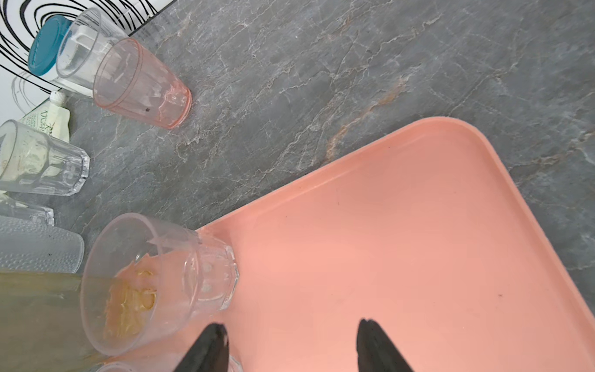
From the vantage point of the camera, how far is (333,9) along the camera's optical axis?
27.9 centimetres

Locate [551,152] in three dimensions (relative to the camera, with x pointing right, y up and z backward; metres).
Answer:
(0.156, 0.020, -0.183)

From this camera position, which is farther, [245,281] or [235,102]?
[235,102]

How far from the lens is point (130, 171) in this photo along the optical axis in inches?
14.56

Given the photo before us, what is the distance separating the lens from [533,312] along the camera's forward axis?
17.1 centimetres

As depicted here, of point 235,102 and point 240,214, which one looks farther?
point 235,102

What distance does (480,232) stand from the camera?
188 mm

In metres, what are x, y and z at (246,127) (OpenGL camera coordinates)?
(-0.054, 0.057, -0.298)

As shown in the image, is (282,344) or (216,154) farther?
(216,154)

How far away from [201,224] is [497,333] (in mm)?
250

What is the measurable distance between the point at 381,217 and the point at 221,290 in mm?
137

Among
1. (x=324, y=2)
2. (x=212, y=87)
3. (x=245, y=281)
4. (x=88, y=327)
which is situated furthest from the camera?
(x=212, y=87)

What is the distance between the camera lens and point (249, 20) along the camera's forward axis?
32.9 centimetres

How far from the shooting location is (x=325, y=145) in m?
0.254

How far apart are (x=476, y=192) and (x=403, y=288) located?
0.076 m

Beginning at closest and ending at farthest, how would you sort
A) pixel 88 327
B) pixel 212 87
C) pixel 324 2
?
pixel 88 327
pixel 324 2
pixel 212 87

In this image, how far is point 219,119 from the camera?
318 millimetres

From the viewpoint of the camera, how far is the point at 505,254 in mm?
181

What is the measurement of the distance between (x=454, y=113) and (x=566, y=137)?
2.49 inches

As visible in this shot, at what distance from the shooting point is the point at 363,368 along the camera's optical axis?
9.2 centimetres

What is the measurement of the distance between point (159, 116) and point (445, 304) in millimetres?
312

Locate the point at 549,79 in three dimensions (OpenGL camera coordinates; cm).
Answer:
(16.4, 6.5, -19.1)

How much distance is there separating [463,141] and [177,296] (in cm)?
21.6
